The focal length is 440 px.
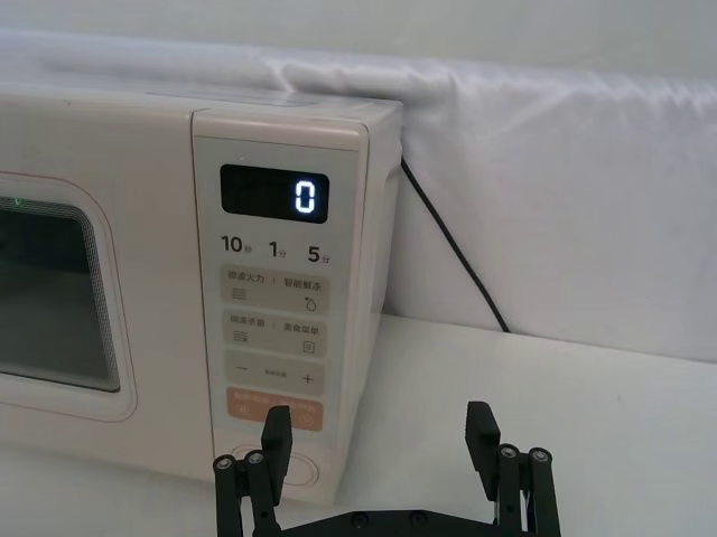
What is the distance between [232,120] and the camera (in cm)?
20.2

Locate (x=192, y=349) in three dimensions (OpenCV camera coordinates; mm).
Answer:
(-96, 45, 256)

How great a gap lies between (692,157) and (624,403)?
0.822 feet

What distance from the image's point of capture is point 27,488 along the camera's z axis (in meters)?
0.301

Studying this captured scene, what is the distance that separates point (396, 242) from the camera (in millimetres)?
527

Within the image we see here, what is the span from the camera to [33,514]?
0.935 ft

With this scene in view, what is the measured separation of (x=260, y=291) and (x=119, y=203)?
0.279 ft

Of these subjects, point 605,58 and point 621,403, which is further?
point 605,58

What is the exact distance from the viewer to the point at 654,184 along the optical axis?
440 mm

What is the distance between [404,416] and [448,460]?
0.057 m

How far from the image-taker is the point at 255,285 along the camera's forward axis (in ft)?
0.759

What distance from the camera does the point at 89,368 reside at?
11.08 inches

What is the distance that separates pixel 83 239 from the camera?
241 millimetres

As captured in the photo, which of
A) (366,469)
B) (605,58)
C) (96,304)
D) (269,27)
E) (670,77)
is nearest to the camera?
(96,304)

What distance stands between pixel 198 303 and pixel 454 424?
0.260 meters

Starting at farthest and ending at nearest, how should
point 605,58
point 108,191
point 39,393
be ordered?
1. point 605,58
2. point 39,393
3. point 108,191

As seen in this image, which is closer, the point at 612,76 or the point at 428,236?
the point at 612,76

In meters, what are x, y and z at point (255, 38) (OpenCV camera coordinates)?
(-0.131, -0.299, 0.563)

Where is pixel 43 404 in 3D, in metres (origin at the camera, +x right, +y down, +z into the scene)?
(-0.214, 0.091, 0.298)

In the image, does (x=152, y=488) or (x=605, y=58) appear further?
(x=605, y=58)

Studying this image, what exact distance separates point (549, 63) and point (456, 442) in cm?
44.4

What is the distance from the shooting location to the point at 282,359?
24.7 cm

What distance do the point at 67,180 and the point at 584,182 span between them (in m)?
0.450
